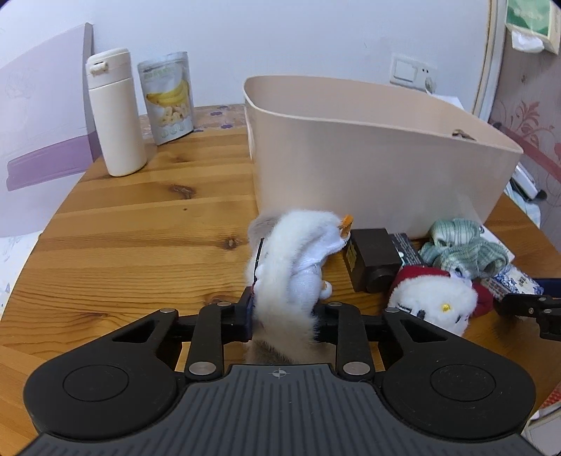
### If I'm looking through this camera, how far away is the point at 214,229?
9.6 in

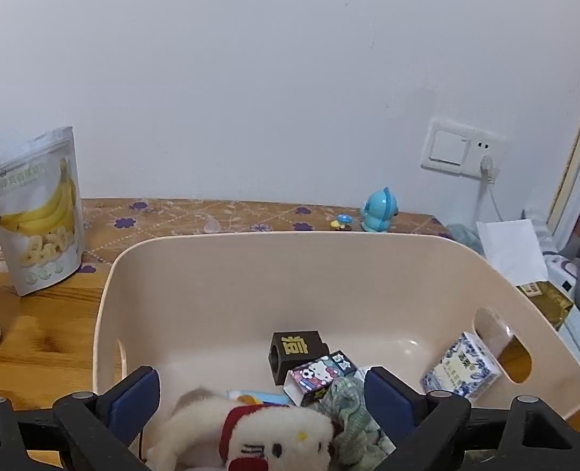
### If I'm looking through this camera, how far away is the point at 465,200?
28.1 in

